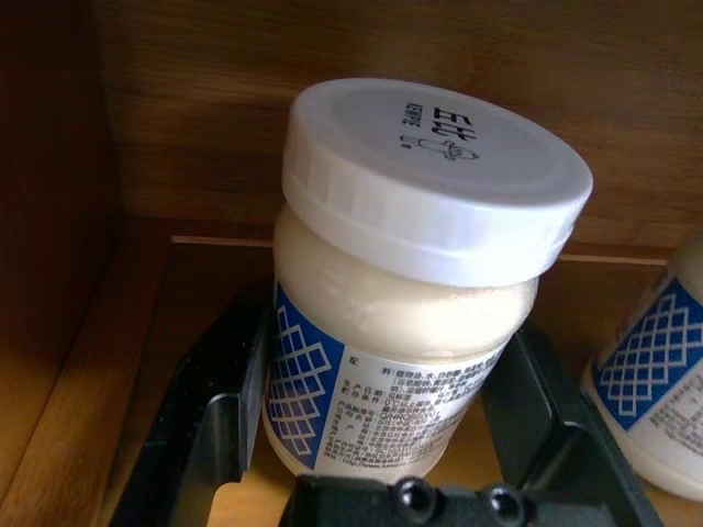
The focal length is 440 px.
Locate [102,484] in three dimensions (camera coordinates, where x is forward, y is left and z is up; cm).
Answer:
(10.6, 6.2, -5.5)

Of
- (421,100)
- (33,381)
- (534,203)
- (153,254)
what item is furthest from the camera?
(153,254)

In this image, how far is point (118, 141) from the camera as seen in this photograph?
0.17 m

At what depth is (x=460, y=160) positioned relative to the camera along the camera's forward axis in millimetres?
65

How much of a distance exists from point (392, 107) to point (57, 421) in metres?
0.12

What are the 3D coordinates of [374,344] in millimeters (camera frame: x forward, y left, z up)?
(71, -4, -13)

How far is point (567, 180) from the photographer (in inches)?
2.70

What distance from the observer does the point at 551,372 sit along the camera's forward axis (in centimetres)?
7.6

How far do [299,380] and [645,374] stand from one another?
10.1 centimetres

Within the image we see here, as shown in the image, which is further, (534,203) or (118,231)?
(118,231)

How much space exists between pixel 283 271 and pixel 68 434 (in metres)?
0.09

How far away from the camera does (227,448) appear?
0.230 ft

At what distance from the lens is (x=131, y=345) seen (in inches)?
5.52

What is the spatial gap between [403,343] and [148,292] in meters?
0.12

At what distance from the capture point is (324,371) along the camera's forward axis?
0.08m

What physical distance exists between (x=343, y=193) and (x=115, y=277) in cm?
13.8

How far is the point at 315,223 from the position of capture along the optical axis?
6.4 cm

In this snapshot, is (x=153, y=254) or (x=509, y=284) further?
(x=153, y=254)

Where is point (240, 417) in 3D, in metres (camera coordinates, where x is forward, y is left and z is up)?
(0.067, 0.017, -0.024)

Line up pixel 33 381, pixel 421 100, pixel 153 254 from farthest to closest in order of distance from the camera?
pixel 153 254, pixel 33 381, pixel 421 100

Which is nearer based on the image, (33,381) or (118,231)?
(33,381)

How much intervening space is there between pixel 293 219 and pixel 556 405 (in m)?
0.05

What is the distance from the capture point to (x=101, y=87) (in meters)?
0.15
